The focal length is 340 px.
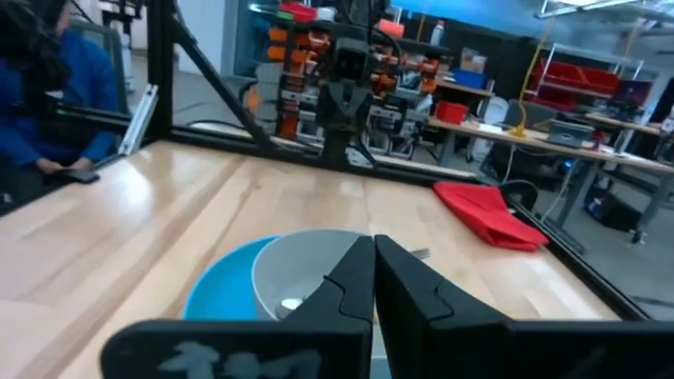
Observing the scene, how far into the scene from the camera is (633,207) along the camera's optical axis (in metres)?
3.050

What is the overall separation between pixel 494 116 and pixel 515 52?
2.921 feet

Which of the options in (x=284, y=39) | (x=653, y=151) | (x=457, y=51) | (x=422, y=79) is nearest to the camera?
(x=422, y=79)

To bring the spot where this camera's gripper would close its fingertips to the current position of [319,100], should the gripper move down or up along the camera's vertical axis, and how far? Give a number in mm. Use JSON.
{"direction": "up", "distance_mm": 141}

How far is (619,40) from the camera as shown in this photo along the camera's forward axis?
14.360 feet

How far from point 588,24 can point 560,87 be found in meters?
1.151

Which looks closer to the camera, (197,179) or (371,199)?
(197,179)

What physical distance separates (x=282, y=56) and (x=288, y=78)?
7.288ft

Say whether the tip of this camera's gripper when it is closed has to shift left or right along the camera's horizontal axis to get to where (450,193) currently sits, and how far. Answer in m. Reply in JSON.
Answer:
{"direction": "right", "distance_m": 0.207}

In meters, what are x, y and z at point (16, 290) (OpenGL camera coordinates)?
(-0.266, -0.082, -0.277)

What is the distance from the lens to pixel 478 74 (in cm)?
412.8

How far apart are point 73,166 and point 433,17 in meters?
4.446

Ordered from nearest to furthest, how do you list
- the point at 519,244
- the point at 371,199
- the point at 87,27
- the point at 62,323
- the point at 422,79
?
1. the point at 62,323
2. the point at 519,244
3. the point at 371,199
4. the point at 87,27
5. the point at 422,79

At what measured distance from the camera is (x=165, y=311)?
0.285 meters

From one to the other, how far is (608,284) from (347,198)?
38.4 cm

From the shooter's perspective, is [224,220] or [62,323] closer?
[62,323]

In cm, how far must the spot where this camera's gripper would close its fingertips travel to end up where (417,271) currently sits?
3.2

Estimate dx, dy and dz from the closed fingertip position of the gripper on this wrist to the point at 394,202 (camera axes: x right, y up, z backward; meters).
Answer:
(0.088, -0.002, -0.497)

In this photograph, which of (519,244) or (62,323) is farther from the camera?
(519,244)

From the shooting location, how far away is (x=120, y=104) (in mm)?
1431

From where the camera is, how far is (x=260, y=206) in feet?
1.627

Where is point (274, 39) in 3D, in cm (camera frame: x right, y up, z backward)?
(-47.9, 112.4, -250.8)

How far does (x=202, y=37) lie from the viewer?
4977 millimetres

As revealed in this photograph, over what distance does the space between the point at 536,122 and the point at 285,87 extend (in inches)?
101.99

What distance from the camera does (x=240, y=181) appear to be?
22.22 inches

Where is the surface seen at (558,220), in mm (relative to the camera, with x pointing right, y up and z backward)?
(1866, -252, -2860)

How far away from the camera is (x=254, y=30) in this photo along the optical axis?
16.480ft
